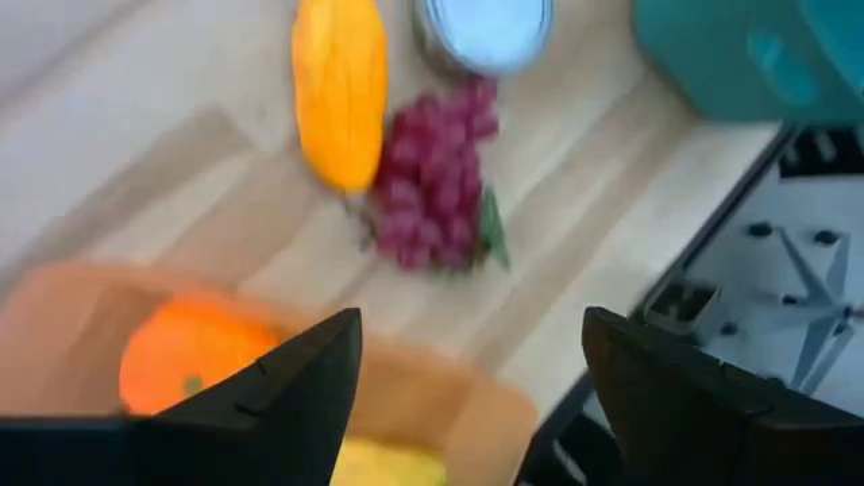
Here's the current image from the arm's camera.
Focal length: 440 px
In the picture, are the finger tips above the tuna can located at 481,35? No.
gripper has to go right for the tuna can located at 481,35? Yes.
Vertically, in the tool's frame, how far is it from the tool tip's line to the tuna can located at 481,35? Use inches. Up: 3.4 in.
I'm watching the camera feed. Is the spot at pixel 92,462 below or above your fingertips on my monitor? Below.
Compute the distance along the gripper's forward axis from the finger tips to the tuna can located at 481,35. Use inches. 7.4 in.
